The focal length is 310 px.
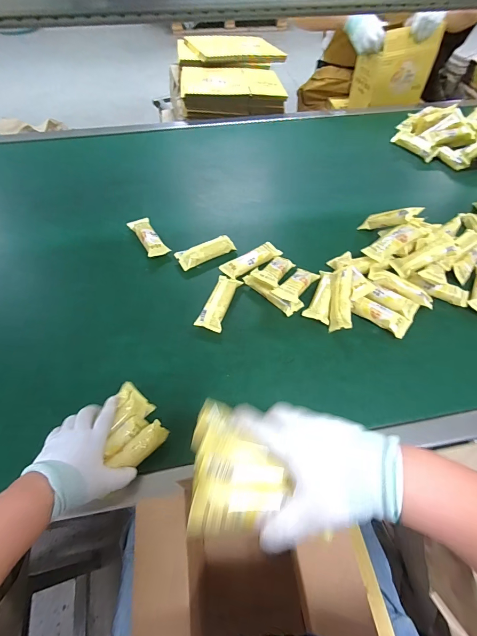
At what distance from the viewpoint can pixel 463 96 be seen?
1.314 metres

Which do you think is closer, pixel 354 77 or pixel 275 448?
pixel 275 448

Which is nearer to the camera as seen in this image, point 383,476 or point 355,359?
point 383,476

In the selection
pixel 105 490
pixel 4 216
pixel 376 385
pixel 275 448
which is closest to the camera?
pixel 275 448

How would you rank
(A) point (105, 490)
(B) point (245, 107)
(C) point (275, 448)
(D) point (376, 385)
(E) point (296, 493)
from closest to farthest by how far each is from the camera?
(E) point (296, 493) < (C) point (275, 448) < (A) point (105, 490) < (D) point (376, 385) < (B) point (245, 107)

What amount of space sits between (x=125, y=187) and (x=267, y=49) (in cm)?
89.6

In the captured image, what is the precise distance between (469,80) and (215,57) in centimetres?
103.5

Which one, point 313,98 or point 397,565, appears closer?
point 397,565

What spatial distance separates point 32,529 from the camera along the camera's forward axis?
13.72 inches

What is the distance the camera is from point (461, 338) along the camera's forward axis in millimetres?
598

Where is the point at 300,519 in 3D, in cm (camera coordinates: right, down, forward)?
(5.0, 16.5, 25.6)

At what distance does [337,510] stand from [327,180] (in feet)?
2.968

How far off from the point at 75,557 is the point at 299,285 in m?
0.937

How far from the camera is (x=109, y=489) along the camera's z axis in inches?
16.17

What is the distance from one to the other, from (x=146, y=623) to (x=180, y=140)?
0.980 metres

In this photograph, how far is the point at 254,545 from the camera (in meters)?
0.481

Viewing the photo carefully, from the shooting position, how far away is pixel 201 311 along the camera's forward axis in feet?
2.028

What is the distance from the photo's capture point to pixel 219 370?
56.6cm

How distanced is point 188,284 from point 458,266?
1.920 ft

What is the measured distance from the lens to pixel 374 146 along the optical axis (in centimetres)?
96.2

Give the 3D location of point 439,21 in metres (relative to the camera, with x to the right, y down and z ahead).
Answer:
(0.603, -0.892, 0.942)

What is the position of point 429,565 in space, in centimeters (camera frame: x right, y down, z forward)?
(30.4, 39.4, 49.9)

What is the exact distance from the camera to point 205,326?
601 millimetres
